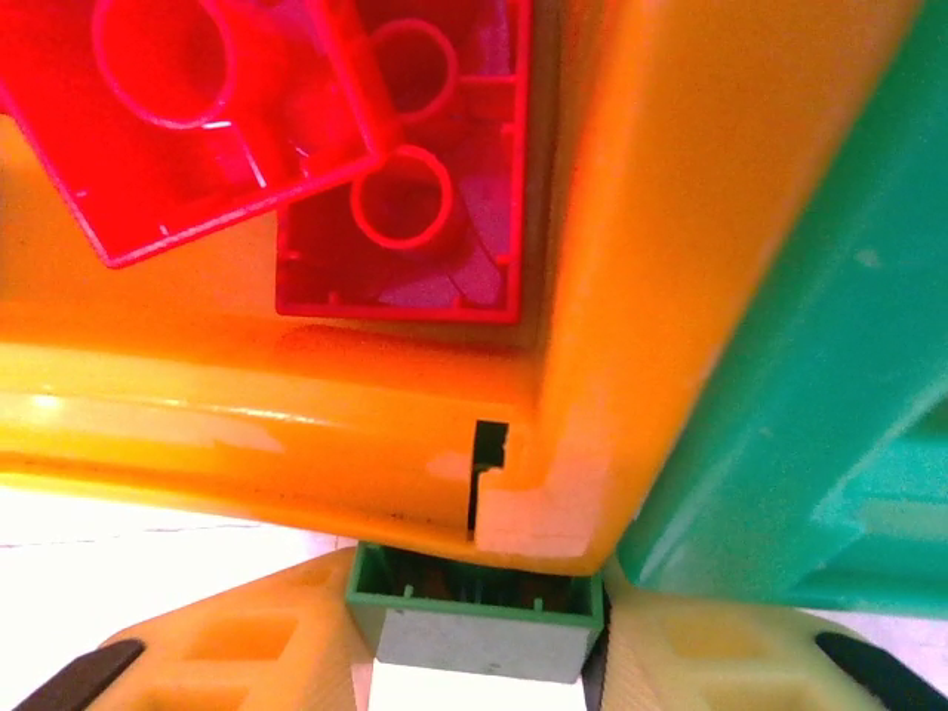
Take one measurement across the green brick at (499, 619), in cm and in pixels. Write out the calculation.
Actual size ≈ 3.0 cm
Edge pixels: (347, 599), (599, 633)
Size in pixels = √((599 − 347)² + (633 − 599)²) = 254 px
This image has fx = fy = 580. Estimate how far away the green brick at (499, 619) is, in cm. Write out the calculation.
Distance = focal length × actual size ÷ size in pixels = 580 × 3.0 ÷ 254 = 6.9 cm
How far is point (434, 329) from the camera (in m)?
0.07
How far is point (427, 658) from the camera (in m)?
0.08
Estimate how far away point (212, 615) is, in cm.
6.9
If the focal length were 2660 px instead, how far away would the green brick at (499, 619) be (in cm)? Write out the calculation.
Distance = focal length × actual size ÷ size in pixels = 2660 × 3.0 ÷ 254 = 31.4 cm
